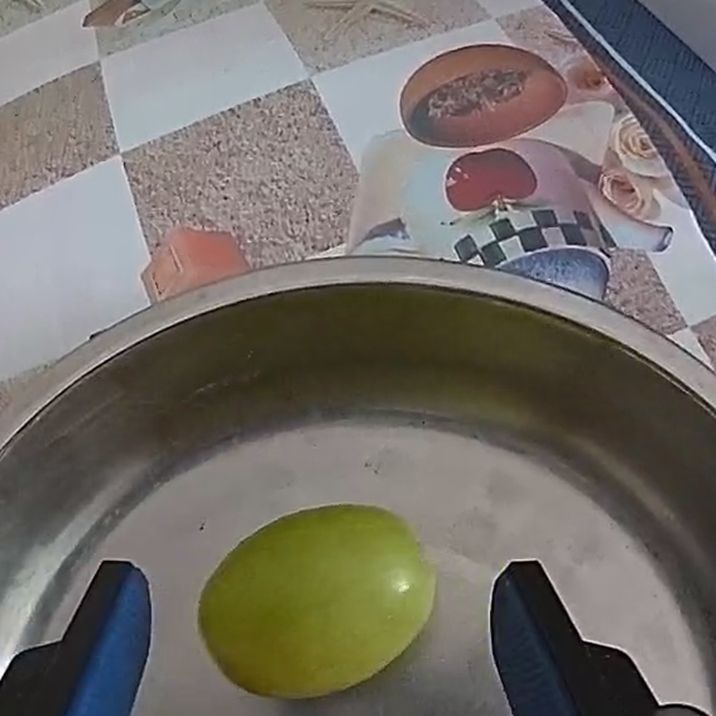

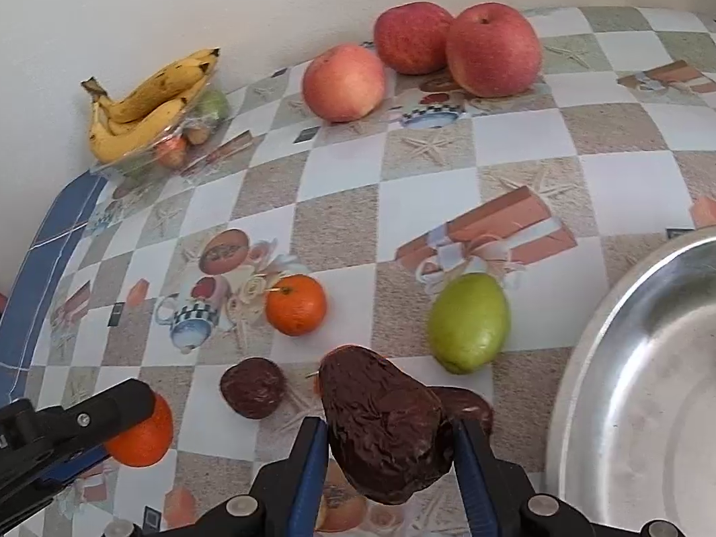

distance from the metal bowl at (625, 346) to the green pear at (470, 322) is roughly 7 centimetres
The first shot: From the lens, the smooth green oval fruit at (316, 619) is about 15 centimetres away.
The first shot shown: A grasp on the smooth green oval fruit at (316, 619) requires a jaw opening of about 5 centimetres.
